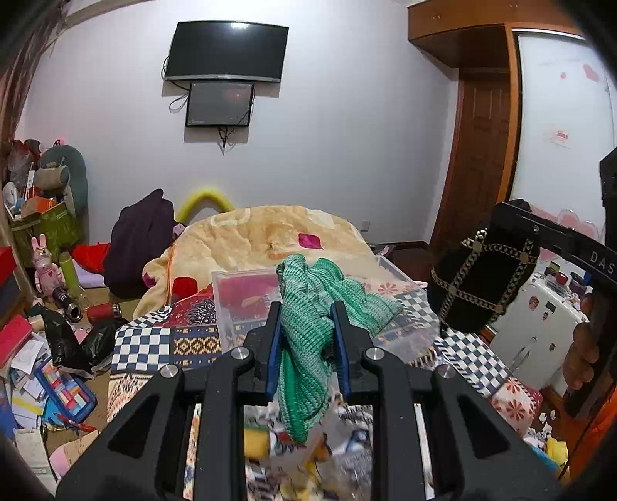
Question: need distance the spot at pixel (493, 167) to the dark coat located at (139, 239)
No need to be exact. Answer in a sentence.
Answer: The distance from the spot at pixel (493, 167) to the dark coat located at (139, 239) is 2.4 metres.

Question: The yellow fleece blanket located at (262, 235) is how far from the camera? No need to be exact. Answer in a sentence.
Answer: The distance between the lens and the yellow fleece blanket located at (262, 235) is 0.8 metres.

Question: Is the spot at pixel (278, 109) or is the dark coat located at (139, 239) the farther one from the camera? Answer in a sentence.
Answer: Between the spot at pixel (278, 109) and the dark coat located at (139, 239), the more distant from the lens is the spot at pixel (278, 109).

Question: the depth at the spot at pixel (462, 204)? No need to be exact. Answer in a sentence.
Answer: The camera sees the spot at pixel (462, 204) at a depth of 1.9 metres.

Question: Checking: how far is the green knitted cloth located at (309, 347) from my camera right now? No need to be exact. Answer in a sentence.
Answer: Looking through the camera, the green knitted cloth located at (309, 347) is about 0.1 metres away.

